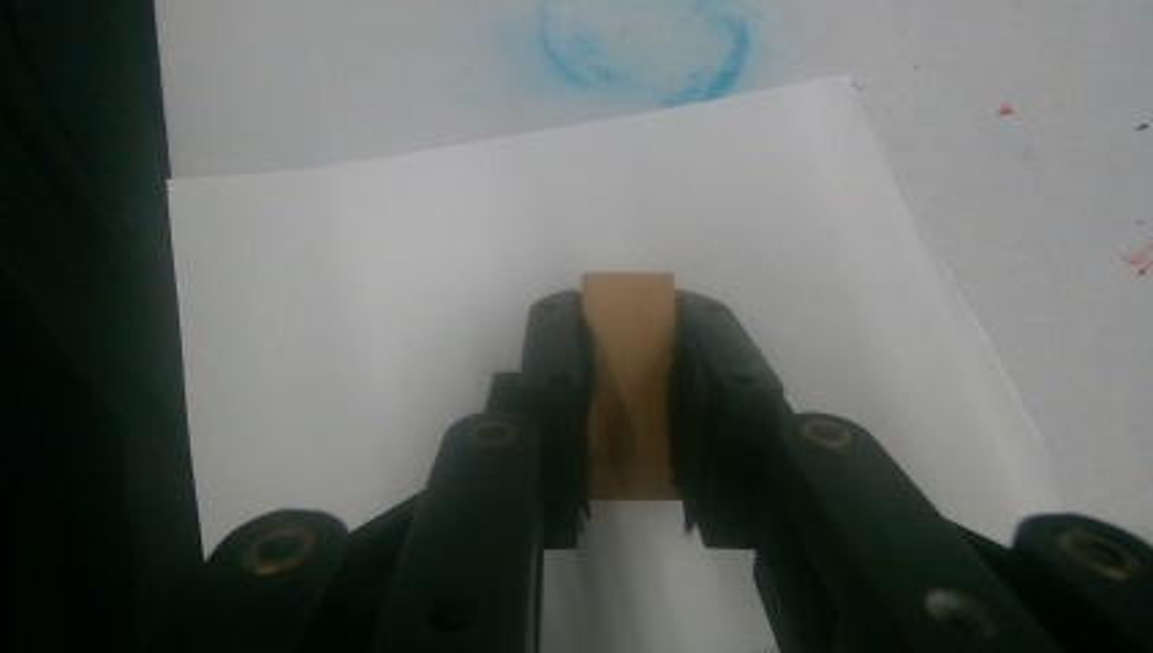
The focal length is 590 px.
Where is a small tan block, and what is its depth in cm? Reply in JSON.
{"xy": [626, 314], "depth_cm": 9.5}
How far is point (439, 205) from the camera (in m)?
0.122
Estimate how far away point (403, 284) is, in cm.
11.7
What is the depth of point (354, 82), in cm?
12.9
